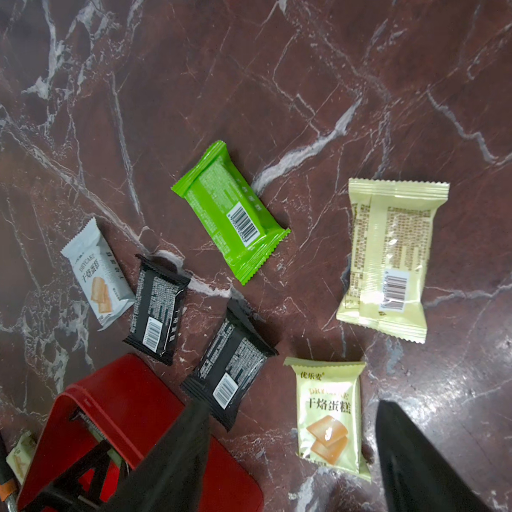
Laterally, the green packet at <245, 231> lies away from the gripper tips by 3 centimeters to the left.
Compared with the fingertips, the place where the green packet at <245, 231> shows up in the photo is higher.
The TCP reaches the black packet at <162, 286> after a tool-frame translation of 11 centimeters to the left, 4 centimeters down and 14 centimeters forward.
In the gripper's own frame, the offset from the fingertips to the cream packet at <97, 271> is 18 centimeters to the left, 4 centimeters down and 16 centimeters forward.
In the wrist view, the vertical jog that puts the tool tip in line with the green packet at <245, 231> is 1 centimeter up.
